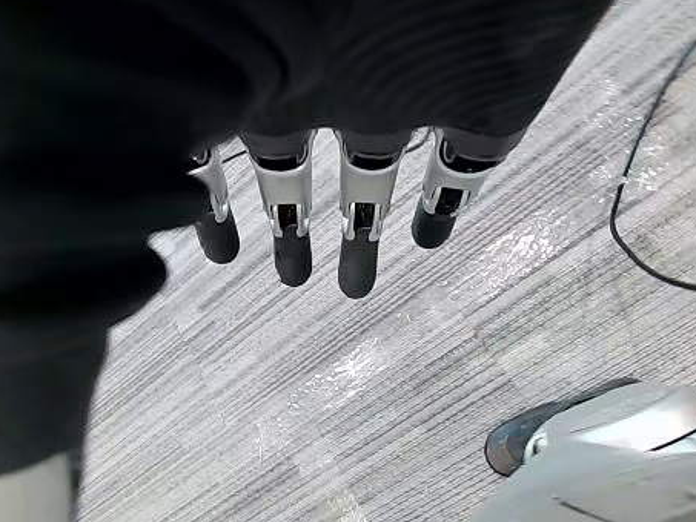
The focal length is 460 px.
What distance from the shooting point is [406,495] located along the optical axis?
1.828ft

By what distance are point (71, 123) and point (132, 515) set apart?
85.6cm

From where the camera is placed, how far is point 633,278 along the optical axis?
0.53 metres

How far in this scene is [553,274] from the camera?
21.84 inches

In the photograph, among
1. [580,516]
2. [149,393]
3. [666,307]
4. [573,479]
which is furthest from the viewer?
[149,393]

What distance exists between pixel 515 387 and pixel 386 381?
154 millimetres

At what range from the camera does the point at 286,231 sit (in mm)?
151

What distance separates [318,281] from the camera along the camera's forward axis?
65.1 cm

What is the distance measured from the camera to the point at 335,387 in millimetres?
614

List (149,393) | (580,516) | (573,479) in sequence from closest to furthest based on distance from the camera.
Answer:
(580,516), (573,479), (149,393)

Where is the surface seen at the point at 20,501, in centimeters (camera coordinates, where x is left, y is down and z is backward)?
(3.7, 2.7, -4.8)

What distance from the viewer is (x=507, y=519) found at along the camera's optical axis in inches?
7.10

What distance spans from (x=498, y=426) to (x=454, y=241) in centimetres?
23.0

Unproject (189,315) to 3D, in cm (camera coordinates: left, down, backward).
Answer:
(25.6, 8.8, -72.9)

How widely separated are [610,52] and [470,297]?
32.7cm

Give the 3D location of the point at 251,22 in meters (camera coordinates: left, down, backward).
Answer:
(0.009, -0.022, -0.046)

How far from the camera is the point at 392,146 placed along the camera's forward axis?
117 millimetres

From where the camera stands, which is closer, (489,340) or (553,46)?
(553,46)

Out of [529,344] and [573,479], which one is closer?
[573,479]

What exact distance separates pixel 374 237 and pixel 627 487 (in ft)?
0.39

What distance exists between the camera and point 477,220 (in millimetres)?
599

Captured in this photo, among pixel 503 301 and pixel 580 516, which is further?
pixel 503 301

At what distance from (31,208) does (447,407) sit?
0.57 meters
